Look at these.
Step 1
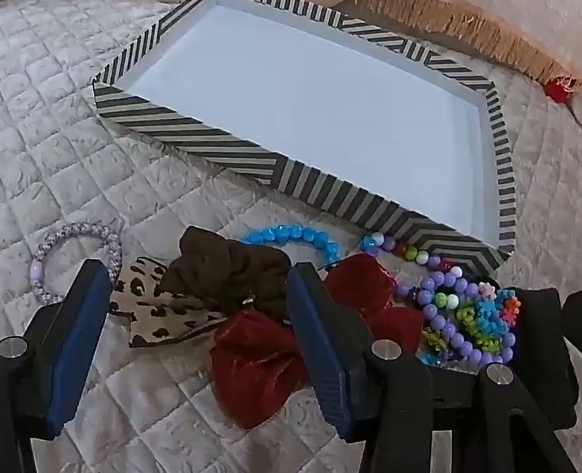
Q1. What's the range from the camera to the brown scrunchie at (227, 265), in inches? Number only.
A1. 6.8

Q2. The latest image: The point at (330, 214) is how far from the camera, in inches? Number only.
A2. 11.3

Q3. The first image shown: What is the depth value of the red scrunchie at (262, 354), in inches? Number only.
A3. 7.2

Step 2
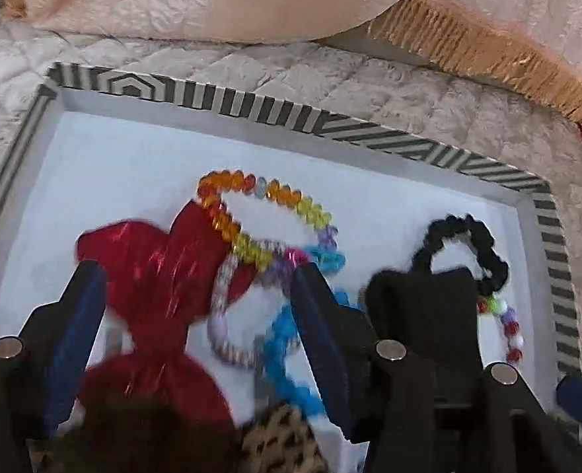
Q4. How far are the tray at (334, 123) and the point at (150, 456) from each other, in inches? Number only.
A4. 7.1

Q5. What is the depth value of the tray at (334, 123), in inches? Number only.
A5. 8.4

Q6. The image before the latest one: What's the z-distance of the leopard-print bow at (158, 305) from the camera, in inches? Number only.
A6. 7.8

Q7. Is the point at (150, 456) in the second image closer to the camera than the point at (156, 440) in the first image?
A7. yes

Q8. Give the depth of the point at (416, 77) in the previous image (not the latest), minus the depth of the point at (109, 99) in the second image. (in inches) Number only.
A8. 8.4

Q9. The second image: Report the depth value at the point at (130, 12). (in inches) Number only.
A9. 8.8

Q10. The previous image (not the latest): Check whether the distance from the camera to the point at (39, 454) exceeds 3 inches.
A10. yes

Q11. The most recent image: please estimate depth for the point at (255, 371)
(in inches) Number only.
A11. 7.0

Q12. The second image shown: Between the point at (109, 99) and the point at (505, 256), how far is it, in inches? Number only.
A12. 10.7

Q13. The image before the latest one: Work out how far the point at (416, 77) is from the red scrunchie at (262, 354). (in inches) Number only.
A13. 13.7

